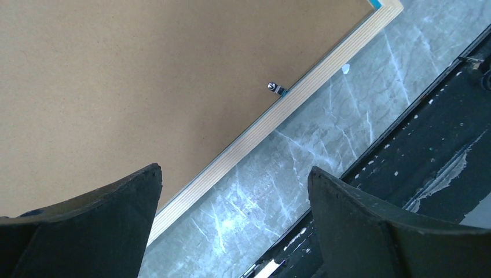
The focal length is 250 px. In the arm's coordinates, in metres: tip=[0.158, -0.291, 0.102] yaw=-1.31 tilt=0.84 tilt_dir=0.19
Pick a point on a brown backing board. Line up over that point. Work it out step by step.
Brown backing board: at (137, 77)
Spot straight below the gripper: (231, 154)
Gap right in the image ≈ -0.085 m
Gap up in the image ≈ 0.069 m
Image right, in the arm's axes = (cos(yaw), sin(yaw)) = (cos(-1.31), sin(-1.31)) = (0.258, -0.966)
Image up, in the arm's axes = (-sin(yaw), cos(yaw)) = (0.966, 0.258)
Move = gap right × image right + gap up × image up = -0.085 × (0.258, -0.966) + 0.069 × (0.966, 0.258) = (0.045, 0.100) m
Target = tip + move = (0.158, -0.291) + (0.045, 0.100) = (0.203, -0.191) m
Length of the move = √(0.045² + 0.100²) = 0.110 m
Lined up before moving (within 0.02 m)? 0.110 ≥ 0.02, so no
